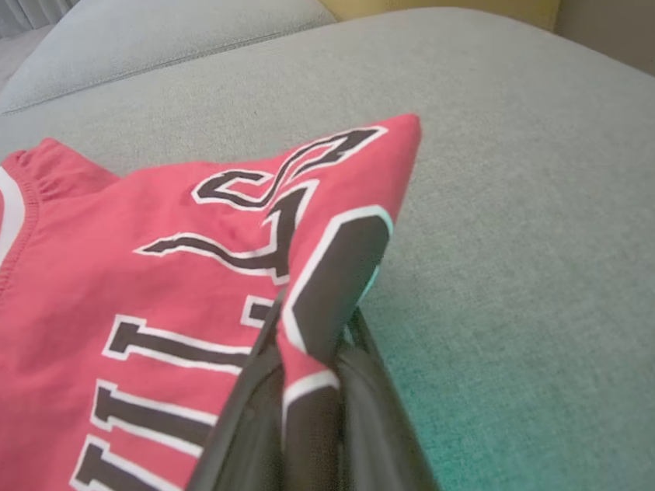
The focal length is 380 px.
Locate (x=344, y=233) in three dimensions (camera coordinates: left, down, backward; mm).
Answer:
(-4, -3, -84)

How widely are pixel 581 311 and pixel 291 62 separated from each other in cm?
27.9

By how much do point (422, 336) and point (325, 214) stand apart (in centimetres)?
7.4

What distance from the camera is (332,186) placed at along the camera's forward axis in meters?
0.095

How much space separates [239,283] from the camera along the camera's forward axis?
0.110 meters

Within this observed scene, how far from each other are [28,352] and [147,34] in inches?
23.92

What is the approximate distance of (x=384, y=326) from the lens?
144 millimetres

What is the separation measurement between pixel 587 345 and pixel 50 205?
8.54 inches

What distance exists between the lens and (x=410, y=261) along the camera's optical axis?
16.3 centimetres

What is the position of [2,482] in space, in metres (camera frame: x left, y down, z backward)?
(0.085, 0.062, -0.090)

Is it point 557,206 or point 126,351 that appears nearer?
point 126,351

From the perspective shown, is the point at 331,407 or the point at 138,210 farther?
the point at 138,210

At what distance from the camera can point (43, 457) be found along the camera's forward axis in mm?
94

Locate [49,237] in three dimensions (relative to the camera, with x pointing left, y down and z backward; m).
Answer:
(0.105, -0.003, -0.140)

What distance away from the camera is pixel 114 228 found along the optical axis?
133 millimetres

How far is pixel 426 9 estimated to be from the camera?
0.426 m

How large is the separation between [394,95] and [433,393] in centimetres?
19.5

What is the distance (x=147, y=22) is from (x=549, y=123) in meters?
0.619

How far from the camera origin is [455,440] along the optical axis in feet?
0.375

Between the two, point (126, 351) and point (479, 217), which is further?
point (479, 217)

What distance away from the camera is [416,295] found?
0.152 metres

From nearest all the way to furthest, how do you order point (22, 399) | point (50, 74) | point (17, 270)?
1. point (22, 399)
2. point (17, 270)
3. point (50, 74)

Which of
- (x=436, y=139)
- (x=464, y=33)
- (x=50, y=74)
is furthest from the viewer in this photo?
(x=50, y=74)
